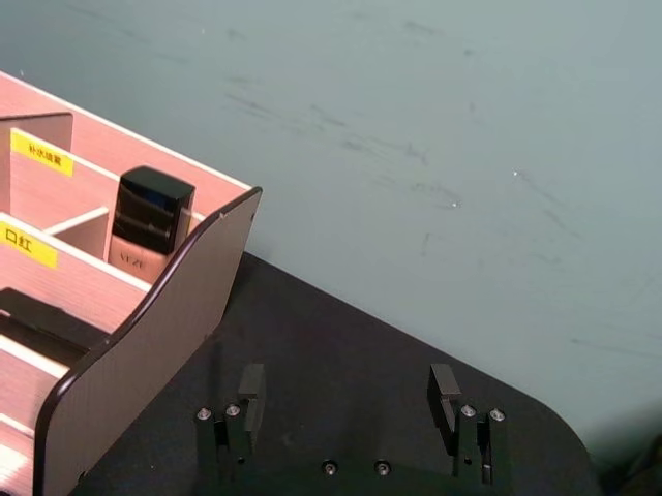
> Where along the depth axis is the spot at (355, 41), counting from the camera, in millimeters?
385 mm
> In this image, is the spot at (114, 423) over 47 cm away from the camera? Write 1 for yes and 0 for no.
0
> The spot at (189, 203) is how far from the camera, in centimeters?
25.2 cm
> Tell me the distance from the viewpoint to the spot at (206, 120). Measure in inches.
18.1 in
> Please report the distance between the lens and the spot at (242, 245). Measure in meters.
0.324 m
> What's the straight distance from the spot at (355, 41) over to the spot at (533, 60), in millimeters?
159 mm
